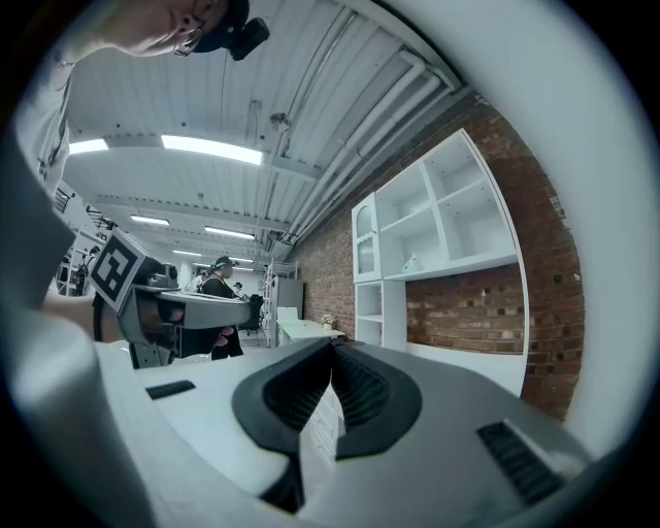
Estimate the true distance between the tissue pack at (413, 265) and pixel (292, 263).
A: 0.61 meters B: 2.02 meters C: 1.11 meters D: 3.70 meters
D

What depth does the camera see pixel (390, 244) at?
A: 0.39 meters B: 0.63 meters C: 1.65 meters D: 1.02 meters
D

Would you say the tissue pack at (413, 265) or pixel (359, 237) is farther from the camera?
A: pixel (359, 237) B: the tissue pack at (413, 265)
A

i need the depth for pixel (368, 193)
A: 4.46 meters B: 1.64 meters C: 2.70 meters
B

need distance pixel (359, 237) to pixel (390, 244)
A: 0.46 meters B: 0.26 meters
B

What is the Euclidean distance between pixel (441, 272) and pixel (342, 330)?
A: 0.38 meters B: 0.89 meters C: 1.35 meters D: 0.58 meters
C

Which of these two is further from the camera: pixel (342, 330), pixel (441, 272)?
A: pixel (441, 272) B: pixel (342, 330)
B

